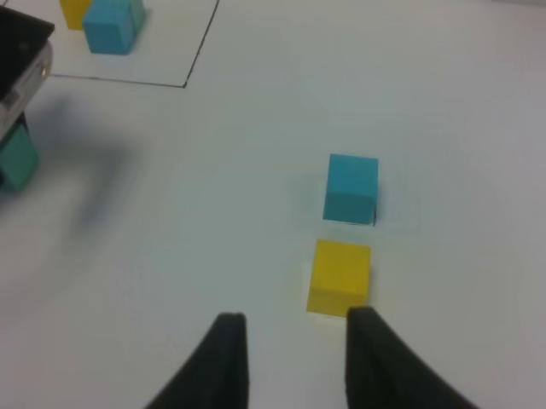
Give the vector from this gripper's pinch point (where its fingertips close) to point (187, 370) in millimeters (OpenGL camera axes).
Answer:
(-19, 3, 31)

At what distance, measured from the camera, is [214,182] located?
0.469m

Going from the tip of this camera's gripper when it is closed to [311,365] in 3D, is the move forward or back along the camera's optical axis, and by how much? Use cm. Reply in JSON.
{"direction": "forward", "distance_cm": 24.0}

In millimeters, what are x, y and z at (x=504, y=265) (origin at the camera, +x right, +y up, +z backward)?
(184, -45, -409)

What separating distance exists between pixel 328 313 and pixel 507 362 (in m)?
0.126

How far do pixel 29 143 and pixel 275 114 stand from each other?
0.766ft

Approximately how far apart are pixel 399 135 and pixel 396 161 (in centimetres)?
3.6

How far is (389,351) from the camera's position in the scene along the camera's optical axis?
9.5cm

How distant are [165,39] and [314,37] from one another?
176mm

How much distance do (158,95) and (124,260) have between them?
0.689ft

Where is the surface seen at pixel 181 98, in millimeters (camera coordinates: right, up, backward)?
(-95, 116, -547)

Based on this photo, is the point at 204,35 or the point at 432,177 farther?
the point at 204,35

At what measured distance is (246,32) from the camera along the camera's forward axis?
62.3 cm

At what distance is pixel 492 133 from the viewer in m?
0.503

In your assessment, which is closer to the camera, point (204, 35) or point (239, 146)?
point (239, 146)

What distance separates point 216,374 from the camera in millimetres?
88

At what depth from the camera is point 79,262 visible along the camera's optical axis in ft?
1.369

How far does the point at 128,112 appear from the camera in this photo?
53.4 cm

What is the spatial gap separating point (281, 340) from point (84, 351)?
0.463 feet

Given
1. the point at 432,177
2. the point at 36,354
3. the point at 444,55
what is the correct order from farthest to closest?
the point at 444,55 > the point at 432,177 > the point at 36,354

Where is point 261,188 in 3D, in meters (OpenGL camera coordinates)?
(-0.009, 0.017, -0.464)

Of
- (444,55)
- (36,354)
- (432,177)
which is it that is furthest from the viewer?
(444,55)

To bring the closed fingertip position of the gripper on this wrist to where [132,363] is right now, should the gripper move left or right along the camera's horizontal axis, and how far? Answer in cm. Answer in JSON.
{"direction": "left", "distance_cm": 10.2}

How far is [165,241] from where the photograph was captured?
429 mm

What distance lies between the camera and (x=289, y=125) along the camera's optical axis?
1.694ft

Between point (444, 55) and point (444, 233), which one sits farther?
point (444, 55)

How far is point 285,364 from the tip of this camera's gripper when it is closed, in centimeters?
25.4
